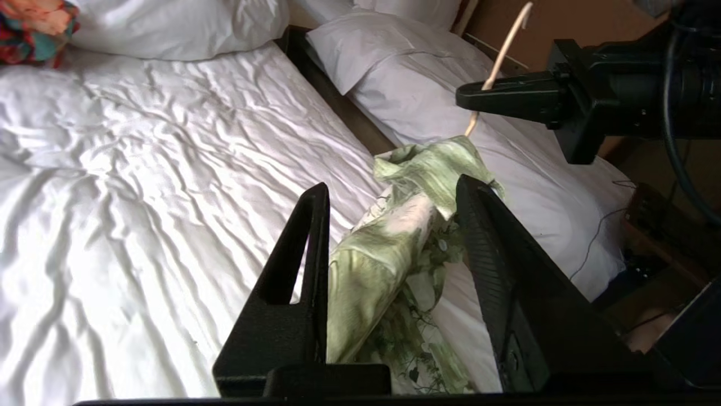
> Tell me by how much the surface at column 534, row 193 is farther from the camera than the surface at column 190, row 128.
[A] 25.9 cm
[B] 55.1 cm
[B]
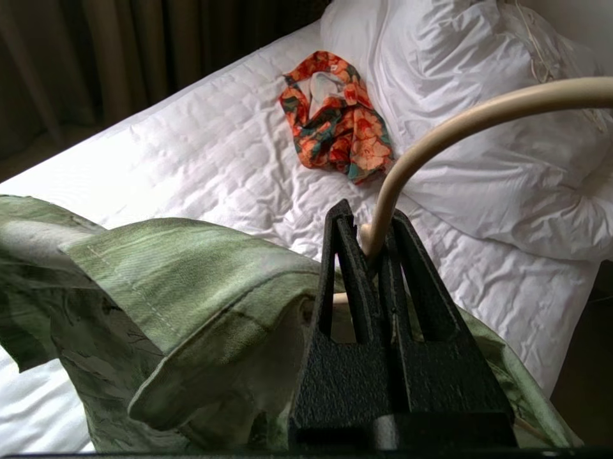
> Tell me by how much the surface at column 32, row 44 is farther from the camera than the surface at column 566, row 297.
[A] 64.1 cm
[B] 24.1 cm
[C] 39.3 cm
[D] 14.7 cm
[A]
